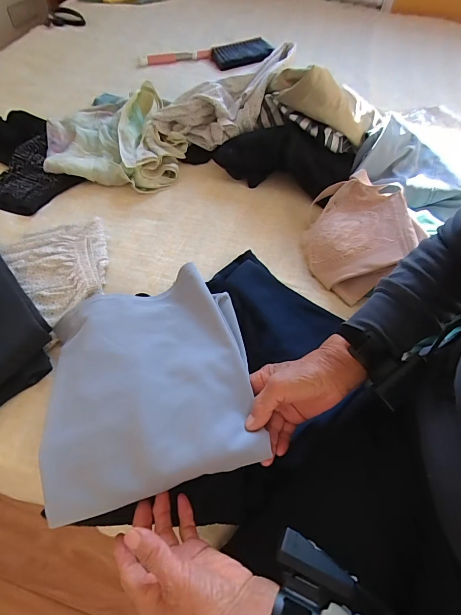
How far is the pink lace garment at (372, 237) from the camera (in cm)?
62.5
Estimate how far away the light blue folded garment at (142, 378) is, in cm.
43.9
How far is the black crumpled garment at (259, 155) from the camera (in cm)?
74.9
